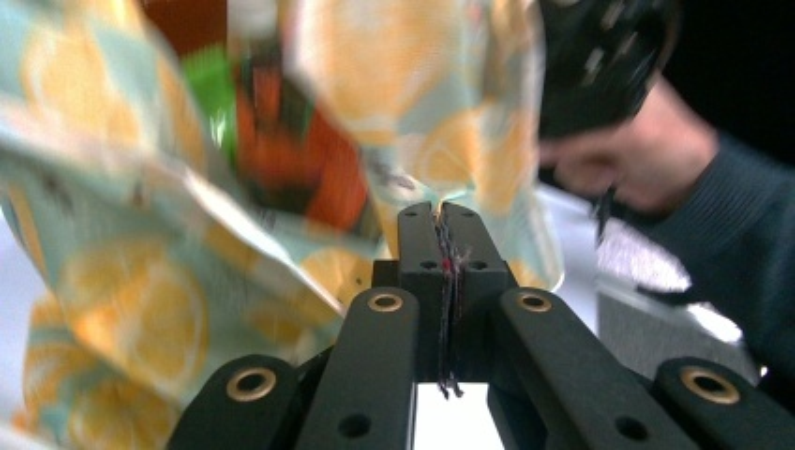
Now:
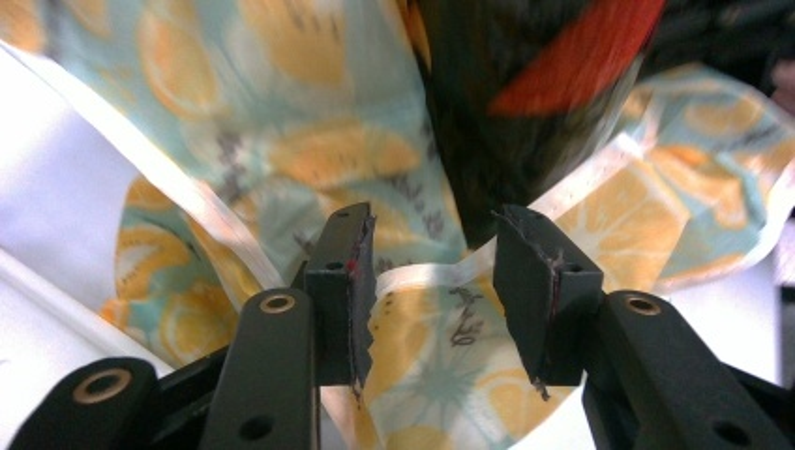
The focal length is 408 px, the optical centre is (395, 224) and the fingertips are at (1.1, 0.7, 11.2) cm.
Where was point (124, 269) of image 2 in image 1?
[34, 378]
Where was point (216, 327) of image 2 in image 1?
[120, 415]
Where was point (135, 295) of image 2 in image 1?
[45, 399]
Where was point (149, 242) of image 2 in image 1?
[57, 355]
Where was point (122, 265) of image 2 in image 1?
[32, 376]
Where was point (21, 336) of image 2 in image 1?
out of view
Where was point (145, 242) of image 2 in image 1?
[53, 355]
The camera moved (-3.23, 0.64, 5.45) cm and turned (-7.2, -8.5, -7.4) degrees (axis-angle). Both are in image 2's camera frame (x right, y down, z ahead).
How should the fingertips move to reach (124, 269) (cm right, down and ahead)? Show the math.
Match in image 1: (34, 378)
Lens distortion: small, but the parallax is too slight for a reliable depth
Depth ~ 15.0 cm
Right of the camera = (x - centre x) * depth / focal length = (124 - 395) * 15.0 / 408 = -10.0 cm
Down from the camera = (y - centre y) * depth / focal length = (269 - 224) * 15.0 / 408 = 1.7 cm
From the fingertips = (right, down, depth) - fingertips = (-10.0, 1.7, 15.0) - (1.1, 0.7, 11.2) = (-11.1, 1.0, 3.8) cm
Between the fingers? no
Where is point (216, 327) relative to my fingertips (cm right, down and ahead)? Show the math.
Match in image 1: (120, 415)
Lens distortion: small, but the parallax is too slight for a reliable depth
Depth ~ 13.8 cm
Right of the camera = (x - centre x) * depth / focal length = (216 - 395) * 13.8 / 408 = -6.1 cm
Down from the camera = (y - centre y) * depth / focal length = (327 - 224) * 13.8 / 408 = 3.5 cm
From the fingertips = (right, down, depth) - fingertips = (-6.1, 3.5, 13.8) - (1.1, 0.7, 11.2) = (-7.2, 2.8, 2.6) cm
Between the fingers? no
